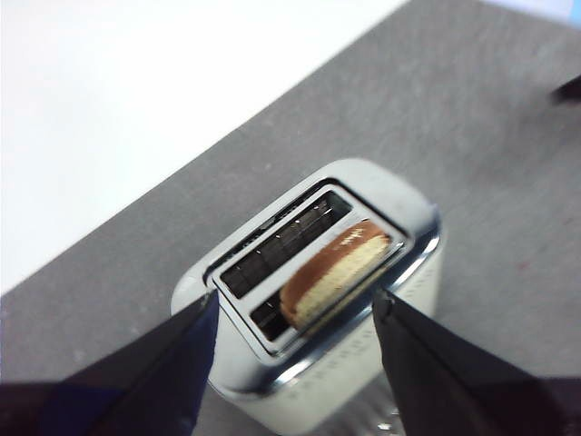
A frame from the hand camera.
Input: Moving forward 12 inches along where it's aimed, does the hand stay short of the toaster at pixel (313, 379)? Return JSON.
Output: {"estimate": false}
Input: How far am I from the bread at pixel (331, 270), measured at the fingertips (inches)? Return JSON.
Output: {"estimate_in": 7.2}
Input: For alignment with the toaster at pixel (313, 379), is a rightward move of the end effector required? Return JSON.
Output: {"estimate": true}
